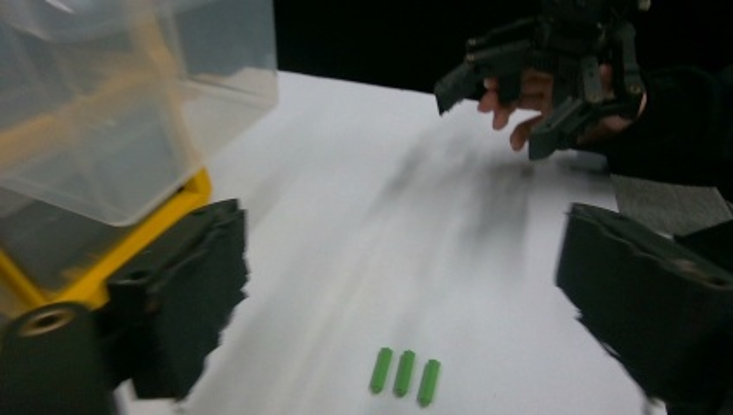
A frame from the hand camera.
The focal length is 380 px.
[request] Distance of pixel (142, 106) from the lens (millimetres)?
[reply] About 124 mm
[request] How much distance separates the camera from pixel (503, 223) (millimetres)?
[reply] About 313 mm
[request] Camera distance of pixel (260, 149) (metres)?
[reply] About 0.394 m
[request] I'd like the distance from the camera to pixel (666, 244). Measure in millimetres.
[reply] About 71 mm
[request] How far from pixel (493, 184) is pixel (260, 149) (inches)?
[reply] About 9.4 in
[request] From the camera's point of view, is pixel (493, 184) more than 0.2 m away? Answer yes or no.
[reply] Yes
